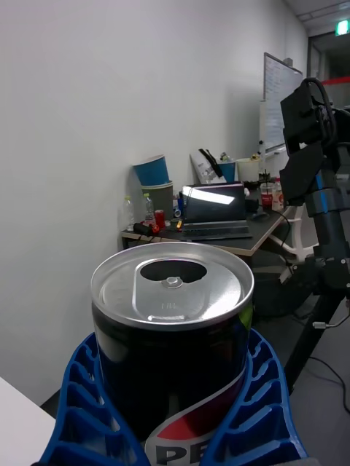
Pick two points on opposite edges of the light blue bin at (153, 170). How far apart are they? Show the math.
Physical size ≈ 17.7 cm
Opposite edges: (137, 174), (166, 168)
Apparent size = sqrt((166 - 137)^2 + (174 - 168)^2) = 30 px
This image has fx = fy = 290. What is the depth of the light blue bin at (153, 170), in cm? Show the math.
Distance = focal length * physical size / apparent size = 290 * 17.7 / 30 = 171.1 cm
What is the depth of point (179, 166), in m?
2.178
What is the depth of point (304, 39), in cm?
507.9
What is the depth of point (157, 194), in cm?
173.5
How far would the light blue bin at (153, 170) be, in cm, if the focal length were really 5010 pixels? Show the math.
Distance = focal length * physical size / apparent size = 5010 * 17.7 / 30 = 2955.9 cm
